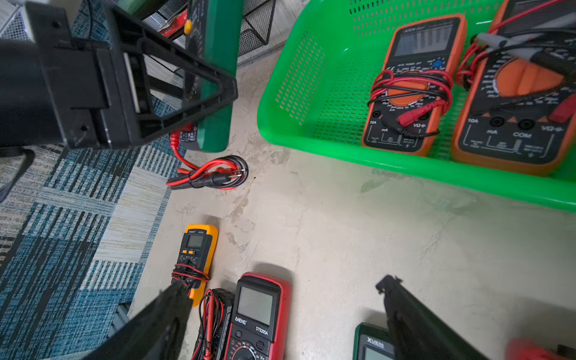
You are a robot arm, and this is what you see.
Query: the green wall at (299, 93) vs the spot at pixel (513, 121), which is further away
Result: The green wall at (299, 93), by depth.
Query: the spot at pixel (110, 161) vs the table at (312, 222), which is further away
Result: The spot at pixel (110, 161), by depth.
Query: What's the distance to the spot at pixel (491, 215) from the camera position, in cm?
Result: The spot at pixel (491, 215) sits about 20.4 cm away.
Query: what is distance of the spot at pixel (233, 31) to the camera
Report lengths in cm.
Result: Estimated at 15.8 cm.
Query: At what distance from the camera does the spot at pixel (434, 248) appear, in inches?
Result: Approximately 8.7 in.
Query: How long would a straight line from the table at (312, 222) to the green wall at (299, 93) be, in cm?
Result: 20.8 cm or so.
